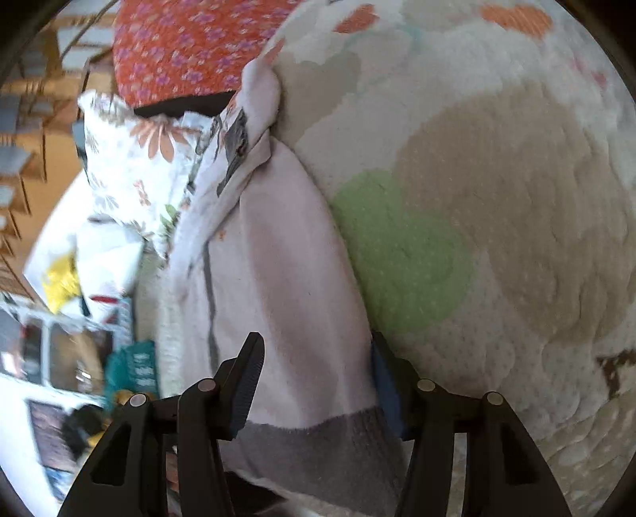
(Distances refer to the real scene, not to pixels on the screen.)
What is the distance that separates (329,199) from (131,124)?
53.7 centimetres

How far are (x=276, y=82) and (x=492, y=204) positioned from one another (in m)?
0.26

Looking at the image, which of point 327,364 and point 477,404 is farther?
point 327,364

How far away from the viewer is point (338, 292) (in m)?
0.13

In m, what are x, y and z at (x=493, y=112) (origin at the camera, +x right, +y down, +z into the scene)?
(0.083, -0.074, 0.071)

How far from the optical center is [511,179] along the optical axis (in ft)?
0.22

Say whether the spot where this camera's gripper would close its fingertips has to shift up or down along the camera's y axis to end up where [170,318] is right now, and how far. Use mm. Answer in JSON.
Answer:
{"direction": "down", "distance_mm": 78}

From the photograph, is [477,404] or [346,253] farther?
[346,253]

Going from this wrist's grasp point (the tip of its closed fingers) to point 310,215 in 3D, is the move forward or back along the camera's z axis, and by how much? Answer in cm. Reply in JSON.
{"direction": "forward", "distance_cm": 2.7}

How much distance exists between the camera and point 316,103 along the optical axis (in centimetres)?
17.7

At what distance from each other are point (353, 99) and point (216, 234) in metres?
0.22

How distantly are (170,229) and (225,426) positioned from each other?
666mm

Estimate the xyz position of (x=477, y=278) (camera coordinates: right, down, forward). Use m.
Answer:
(0.062, 0.002, 0.078)

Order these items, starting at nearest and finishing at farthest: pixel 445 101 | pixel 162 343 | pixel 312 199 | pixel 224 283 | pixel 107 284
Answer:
pixel 445 101
pixel 312 199
pixel 224 283
pixel 162 343
pixel 107 284

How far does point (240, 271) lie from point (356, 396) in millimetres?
162

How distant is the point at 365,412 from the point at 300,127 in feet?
0.71

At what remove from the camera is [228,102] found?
0.43 meters

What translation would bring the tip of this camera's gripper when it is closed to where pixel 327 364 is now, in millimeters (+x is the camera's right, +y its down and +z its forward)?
(6, 14, 1)

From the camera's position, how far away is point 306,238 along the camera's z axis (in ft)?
0.51

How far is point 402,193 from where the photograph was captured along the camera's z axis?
110mm

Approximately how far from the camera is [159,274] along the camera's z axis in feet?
2.33

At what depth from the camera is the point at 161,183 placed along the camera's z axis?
46.5cm

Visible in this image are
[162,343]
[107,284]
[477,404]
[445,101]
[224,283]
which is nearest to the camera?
[477,404]

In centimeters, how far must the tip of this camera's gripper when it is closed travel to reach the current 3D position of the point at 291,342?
2.3

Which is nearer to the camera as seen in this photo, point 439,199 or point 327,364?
point 439,199

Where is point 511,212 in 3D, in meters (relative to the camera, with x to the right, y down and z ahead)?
(0.075, -0.023, 0.069)

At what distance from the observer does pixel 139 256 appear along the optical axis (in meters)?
0.80
